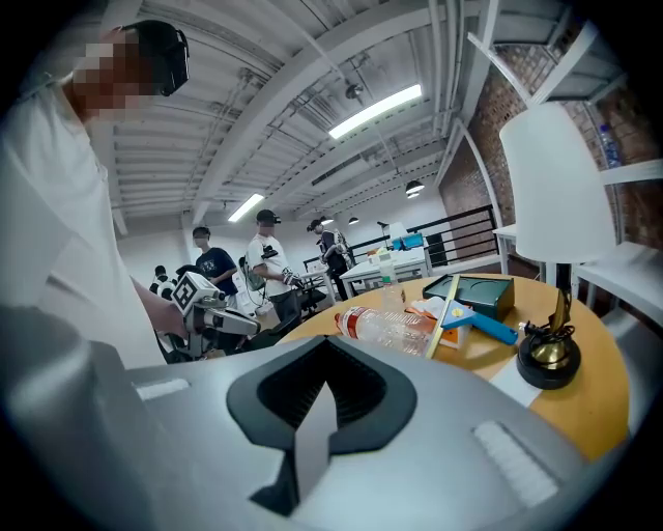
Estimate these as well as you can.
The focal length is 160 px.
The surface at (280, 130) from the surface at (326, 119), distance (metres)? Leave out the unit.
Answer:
0.69
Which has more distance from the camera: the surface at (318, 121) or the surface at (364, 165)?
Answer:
surface at (364, 165)
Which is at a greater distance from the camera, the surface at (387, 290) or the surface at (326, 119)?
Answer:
surface at (326, 119)
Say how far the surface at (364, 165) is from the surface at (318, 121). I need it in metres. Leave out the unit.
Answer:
1.72
